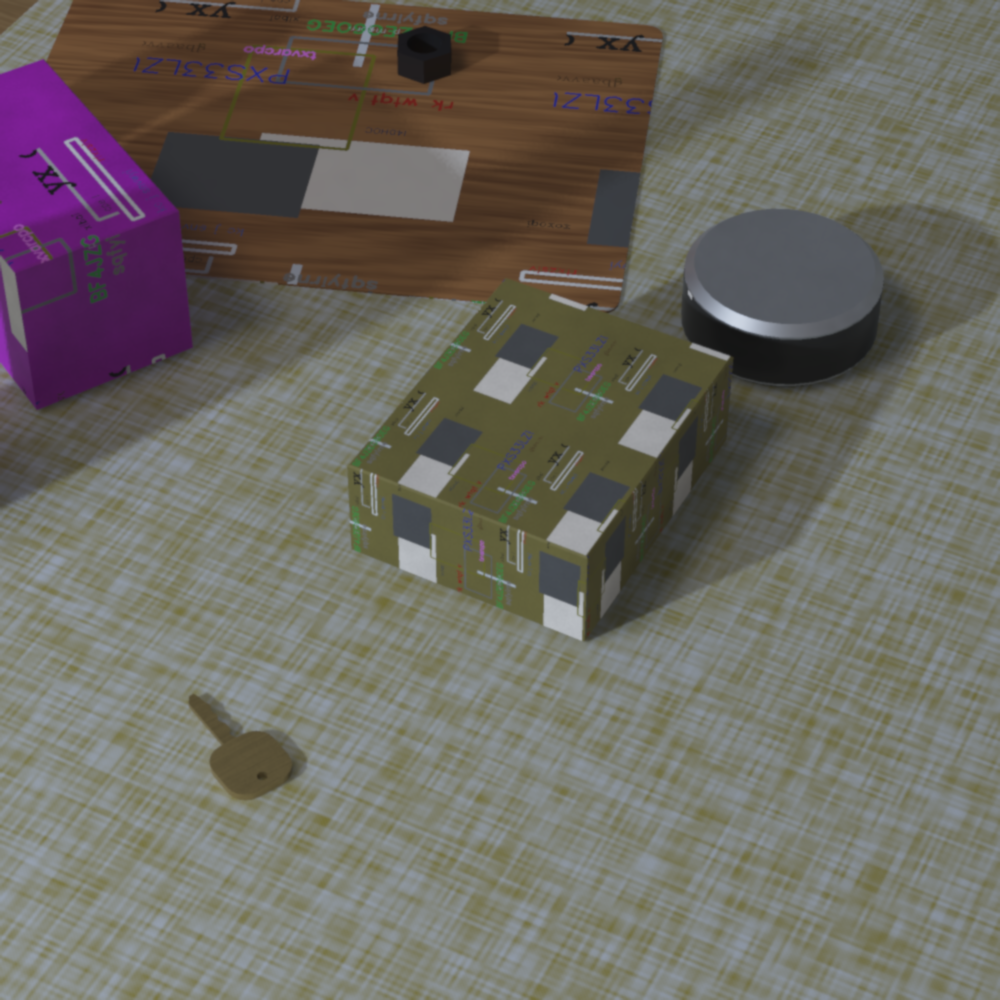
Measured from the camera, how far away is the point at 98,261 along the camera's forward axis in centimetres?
109.9

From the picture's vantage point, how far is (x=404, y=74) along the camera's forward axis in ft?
4.262

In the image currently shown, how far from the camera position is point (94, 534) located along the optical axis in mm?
1081

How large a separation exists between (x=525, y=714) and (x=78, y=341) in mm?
258

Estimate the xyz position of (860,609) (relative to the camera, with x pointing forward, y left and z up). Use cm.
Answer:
(105.3, -14.1, -4.3)

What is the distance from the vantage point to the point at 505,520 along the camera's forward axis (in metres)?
1.020

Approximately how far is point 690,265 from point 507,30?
23.5cm

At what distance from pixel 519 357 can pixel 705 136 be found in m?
0.233

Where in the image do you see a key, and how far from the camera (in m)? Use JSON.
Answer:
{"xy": [243, 757], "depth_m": 0.994}

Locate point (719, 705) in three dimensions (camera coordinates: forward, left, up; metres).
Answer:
(1.017, -0.083, -0.078)

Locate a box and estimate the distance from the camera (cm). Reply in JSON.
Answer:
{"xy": [80, 247], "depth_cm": 108.9}

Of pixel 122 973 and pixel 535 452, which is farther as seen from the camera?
pixel 535 452

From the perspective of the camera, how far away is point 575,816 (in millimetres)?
979

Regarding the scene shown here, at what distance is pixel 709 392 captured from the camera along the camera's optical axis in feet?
3.527

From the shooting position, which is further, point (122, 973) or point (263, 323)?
point (263, 323)

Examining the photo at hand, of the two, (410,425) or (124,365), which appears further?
(124,365)

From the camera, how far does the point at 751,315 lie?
112.4 centimetres

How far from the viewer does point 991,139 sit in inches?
49.95

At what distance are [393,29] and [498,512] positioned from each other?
390 millimetres
